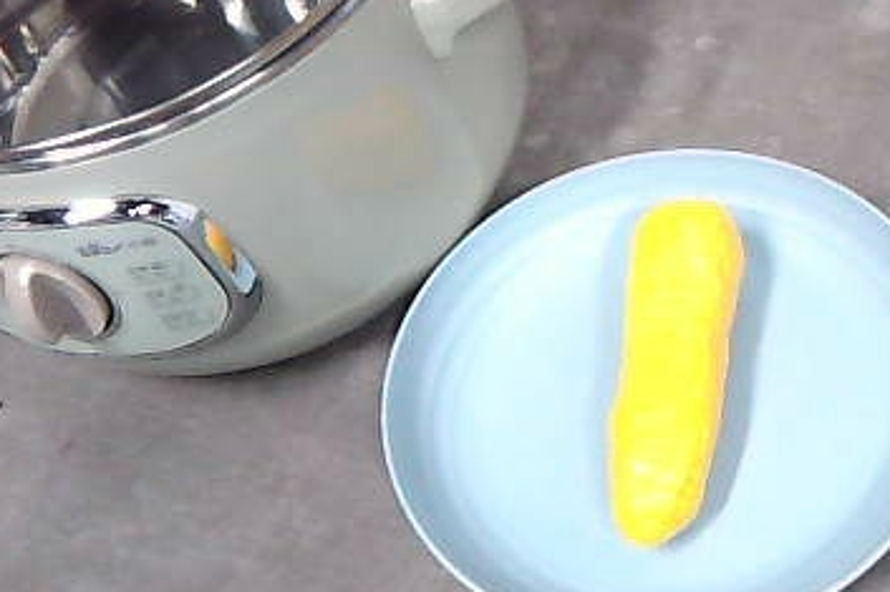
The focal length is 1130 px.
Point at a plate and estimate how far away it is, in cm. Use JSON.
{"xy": [508, 414], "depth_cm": 41.6}
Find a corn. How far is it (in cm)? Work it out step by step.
Pixel: (679, 369)
Edges: (620, 365), (727, 379)
Span in pixels = √((727 − 620)² + (379 − 365)²) = 108 px
Physical span ≈ 3.6 cm
Distance = focal length × physical span / span in pixels = 1130 × 3.6 / 108 = 37.7 cm
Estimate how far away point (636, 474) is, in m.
0.36
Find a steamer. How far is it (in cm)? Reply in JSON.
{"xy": [381, 137], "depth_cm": 37.7}
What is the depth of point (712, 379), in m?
0.38
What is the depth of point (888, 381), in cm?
39.3
